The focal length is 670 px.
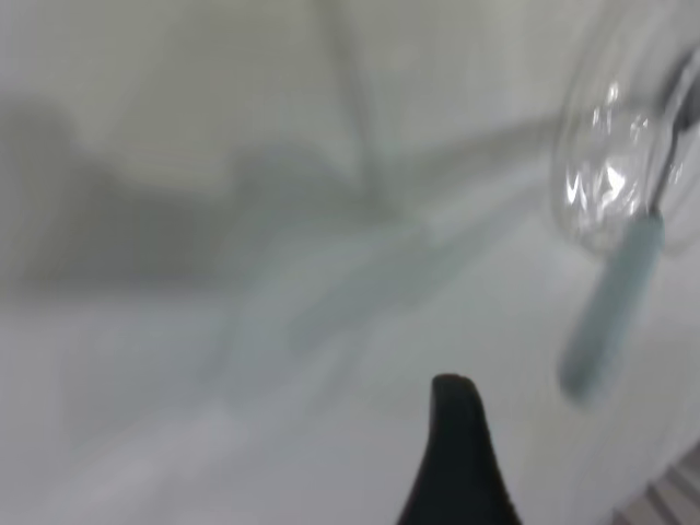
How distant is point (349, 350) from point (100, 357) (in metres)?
0.065

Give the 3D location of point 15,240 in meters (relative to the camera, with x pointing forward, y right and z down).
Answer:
(0.107, -0.054, -0.005)

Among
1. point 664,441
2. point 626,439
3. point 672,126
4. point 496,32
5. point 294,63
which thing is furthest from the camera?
point 664,441

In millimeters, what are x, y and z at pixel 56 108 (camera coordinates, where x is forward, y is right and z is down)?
(102, -46, -25)

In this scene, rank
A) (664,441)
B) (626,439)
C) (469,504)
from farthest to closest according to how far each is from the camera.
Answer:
1. (664,441)
2. (626,439)
3. (469,504)

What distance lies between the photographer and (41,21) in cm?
9.6

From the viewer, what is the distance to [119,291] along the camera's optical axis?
0.401 ft

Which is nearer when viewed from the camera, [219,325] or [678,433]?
[219,325]

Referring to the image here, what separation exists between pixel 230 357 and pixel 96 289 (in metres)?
0.036

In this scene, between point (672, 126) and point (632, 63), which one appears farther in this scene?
point (672, 126)

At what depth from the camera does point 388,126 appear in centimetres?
15.0

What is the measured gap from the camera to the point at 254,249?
139mm

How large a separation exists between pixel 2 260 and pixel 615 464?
31.7 cm

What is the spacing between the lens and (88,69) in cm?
10.3

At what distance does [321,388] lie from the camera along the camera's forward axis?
171mm

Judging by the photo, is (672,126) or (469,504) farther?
(672,126)

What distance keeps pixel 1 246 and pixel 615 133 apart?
180 mm

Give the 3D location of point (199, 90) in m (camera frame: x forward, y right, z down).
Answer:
(0.117, -0.027, -0.031)

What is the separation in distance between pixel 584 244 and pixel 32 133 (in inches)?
7.17

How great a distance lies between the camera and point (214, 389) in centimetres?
14.7

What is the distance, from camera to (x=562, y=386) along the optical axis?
265 mm

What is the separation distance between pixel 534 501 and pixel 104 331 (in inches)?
8.91

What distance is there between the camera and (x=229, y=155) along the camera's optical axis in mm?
126
